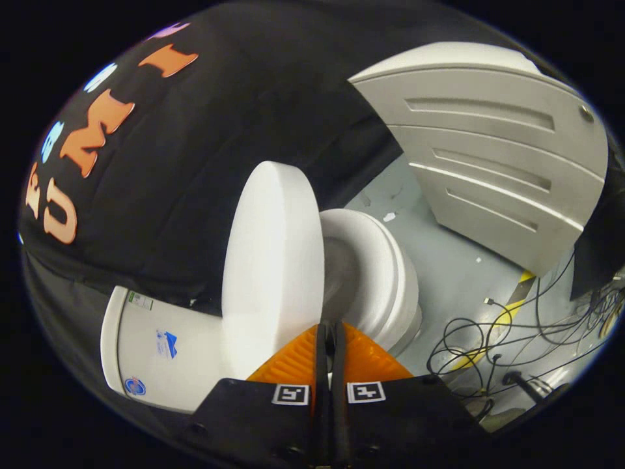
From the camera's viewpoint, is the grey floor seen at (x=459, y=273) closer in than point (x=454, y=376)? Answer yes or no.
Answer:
no
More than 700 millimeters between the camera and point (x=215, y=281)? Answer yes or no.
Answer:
yes
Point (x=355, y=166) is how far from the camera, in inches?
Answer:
42.1
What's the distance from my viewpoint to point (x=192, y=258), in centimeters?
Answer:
95.6
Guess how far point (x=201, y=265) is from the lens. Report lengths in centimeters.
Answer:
100.5
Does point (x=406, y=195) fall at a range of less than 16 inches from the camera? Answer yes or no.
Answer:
no
